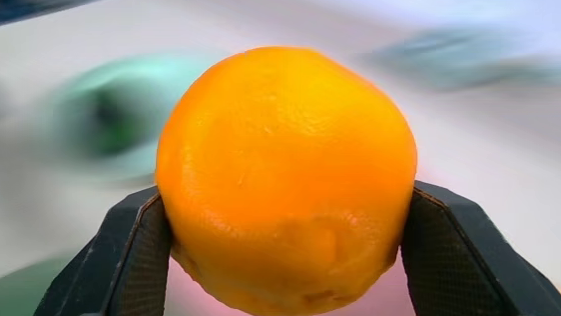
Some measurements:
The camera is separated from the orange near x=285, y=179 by seventy-six millimetres.
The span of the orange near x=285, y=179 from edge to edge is fifty-five millimetres.
